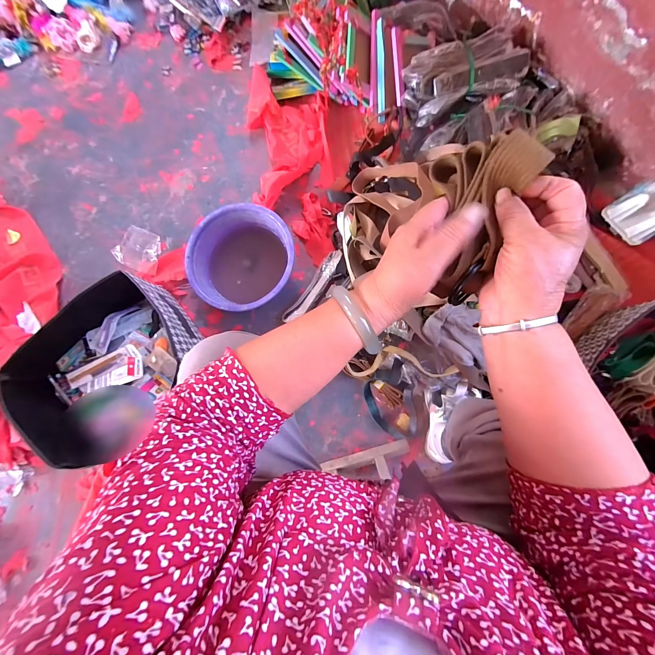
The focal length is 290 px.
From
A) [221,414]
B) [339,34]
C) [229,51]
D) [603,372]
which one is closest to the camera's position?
[221,414]

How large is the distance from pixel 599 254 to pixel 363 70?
31.29 inches

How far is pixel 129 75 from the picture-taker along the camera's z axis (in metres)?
1.020

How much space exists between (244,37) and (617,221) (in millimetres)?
1299

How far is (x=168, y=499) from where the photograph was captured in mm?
188

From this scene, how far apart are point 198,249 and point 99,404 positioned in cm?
47.7

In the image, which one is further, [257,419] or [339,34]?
[339,34]

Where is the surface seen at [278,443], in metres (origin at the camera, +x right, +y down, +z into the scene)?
(-0.065, 0.153, 0.378)

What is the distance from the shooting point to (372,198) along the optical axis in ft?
2.324

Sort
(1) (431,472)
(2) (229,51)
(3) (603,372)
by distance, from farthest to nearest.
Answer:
(2) (229,51) → (3) (603,372) → (1) (431,472)

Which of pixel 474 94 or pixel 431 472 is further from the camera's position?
pixel 474 94

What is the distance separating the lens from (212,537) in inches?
7.53

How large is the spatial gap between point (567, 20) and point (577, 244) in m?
0.914

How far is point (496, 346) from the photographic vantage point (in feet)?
0.830

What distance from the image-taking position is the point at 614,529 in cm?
22.0

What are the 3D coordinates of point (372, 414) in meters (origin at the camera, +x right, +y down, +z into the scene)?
(0.117, 0.225, 0.744)

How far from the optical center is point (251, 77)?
0.965 meters

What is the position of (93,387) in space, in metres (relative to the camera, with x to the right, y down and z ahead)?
(-0.632, 0.162, 0.777)

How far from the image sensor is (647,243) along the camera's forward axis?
740mm

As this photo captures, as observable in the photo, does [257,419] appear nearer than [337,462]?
Yes

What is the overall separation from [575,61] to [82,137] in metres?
1.502

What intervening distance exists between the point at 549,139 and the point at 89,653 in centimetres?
109.3

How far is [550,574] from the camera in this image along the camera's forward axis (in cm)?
24.3
